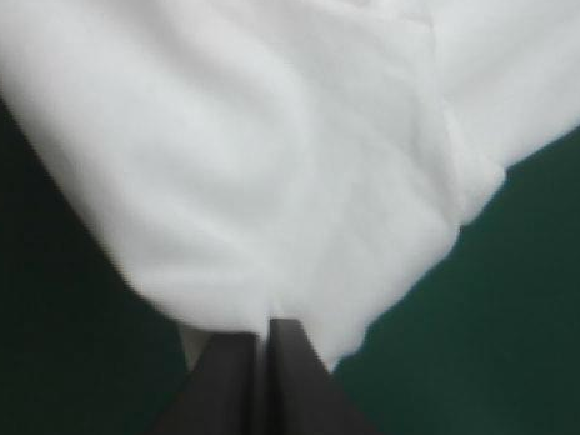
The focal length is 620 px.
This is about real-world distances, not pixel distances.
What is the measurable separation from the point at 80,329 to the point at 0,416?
3.6cm

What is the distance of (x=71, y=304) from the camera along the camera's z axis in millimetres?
173

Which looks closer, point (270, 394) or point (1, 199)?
point (270, 394)

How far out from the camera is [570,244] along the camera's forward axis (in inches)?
8.31

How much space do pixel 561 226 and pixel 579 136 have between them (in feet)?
0.099

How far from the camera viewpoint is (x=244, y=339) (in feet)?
0.348

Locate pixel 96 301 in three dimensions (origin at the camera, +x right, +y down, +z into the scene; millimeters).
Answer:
(-55, 24, 175)

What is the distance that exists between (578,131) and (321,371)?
139 millimetres

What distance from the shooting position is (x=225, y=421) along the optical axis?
8.2 cm

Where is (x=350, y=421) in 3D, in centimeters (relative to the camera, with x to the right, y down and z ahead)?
(0.8, 2.7, 8.3)

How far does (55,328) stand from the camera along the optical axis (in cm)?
17.5

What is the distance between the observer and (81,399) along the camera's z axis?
7.30 inches

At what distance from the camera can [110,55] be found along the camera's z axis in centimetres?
11.9

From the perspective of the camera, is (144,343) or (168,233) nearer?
(168,233)

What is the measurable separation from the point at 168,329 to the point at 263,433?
76 mm

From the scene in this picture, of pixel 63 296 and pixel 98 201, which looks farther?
pixel 63 296

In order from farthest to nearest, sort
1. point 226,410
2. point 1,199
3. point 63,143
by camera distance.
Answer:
point 1,199 → point 63,143 → point 226,410

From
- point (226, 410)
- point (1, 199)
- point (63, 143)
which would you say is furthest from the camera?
point (1, 199)

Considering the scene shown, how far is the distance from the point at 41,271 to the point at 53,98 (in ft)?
0.227

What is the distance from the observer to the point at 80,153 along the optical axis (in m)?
0.116

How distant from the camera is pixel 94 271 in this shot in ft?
0.562

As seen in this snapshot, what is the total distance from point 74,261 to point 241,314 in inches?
2.80

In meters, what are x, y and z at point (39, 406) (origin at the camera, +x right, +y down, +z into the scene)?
(-0.074, 0.056, 0.182)
